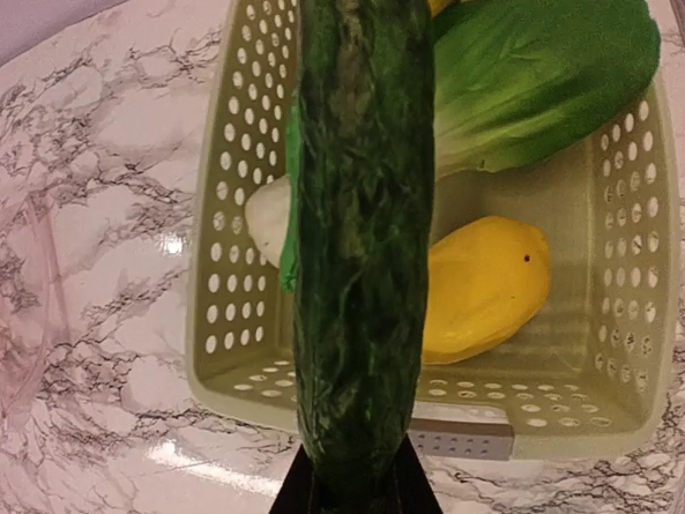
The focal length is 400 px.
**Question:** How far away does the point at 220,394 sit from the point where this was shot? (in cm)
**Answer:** 16.4 centimeters

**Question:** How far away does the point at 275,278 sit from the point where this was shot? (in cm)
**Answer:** 23.2 centimeters

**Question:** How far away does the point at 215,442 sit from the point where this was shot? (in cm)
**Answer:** 25.7 centimeters

